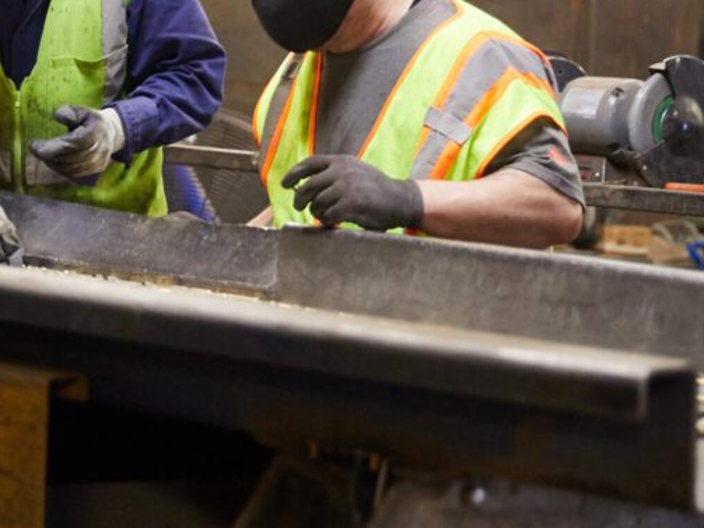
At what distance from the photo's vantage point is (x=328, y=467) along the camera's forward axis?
5.71ft

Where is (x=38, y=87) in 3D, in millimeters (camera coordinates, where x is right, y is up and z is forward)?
(-589, 331, 3576)

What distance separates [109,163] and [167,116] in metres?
0.14

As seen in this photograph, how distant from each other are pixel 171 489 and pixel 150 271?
929mm

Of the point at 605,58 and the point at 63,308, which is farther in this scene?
the point at 605,58

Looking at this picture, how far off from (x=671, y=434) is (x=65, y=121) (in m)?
2.07

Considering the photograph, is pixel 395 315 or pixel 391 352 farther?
pixel 395 315

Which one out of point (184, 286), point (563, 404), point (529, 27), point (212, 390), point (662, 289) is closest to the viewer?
point (563, 404)

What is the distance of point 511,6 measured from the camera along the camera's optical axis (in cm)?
851

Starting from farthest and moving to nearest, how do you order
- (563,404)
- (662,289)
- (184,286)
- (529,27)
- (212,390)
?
1. (529,27)
2. (184,286)
3. (662,289)
4. (212,390)
5. (563,404)

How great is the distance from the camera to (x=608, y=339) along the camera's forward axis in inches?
95.8

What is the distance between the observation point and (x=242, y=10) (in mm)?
8335

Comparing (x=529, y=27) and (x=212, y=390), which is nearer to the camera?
(x=212, y=390)

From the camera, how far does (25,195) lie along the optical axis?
3.35 m

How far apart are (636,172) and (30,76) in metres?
1.25

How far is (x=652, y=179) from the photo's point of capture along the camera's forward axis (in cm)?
390

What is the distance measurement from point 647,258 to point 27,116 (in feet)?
16.6

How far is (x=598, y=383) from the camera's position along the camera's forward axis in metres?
1.44

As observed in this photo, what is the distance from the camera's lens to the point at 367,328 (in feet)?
5.19

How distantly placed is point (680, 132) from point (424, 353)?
96.9 inches

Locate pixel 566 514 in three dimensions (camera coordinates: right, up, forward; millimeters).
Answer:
(187, -219, 1705)

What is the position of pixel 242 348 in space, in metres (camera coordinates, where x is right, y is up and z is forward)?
(-0.09, -0.07, 1.65)

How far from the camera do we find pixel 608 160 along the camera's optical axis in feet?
13.0
